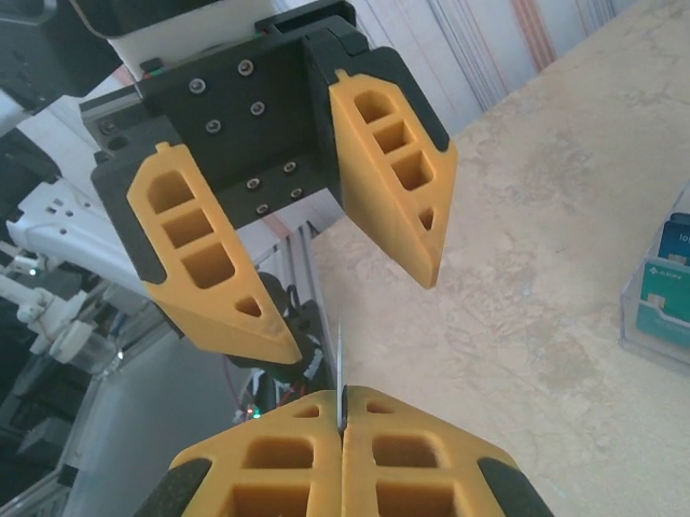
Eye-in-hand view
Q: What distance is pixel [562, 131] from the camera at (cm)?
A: 51.4 cm.
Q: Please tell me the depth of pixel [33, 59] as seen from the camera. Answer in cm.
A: 19.2 cm.
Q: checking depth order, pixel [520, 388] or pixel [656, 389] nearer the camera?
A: Pixel [656, 389].
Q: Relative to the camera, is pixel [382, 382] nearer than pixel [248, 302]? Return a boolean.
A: False
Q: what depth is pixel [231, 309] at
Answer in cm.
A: 10.4 cm.
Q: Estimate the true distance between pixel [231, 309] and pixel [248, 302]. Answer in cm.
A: 0.5 cm.
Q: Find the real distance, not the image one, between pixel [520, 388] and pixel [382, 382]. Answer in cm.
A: 13.9 cm.
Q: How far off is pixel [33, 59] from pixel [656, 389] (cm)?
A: 40.9 cm.
